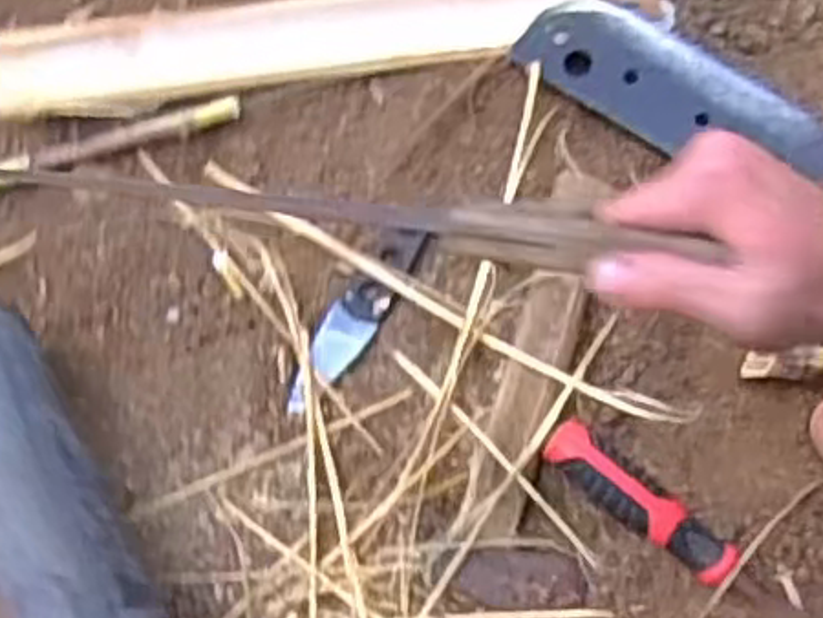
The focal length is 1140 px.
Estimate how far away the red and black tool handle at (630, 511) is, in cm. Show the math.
Edge pixels: (550, 434), (731, 578)
Real span ≈ 13.1 cm
Apparent span = √((731 − 550)² + (578 − 434)²) = 231 px
Depth = focal length × real span / apparent span = 1140 × 13.1 / 231 = 64.6 cm
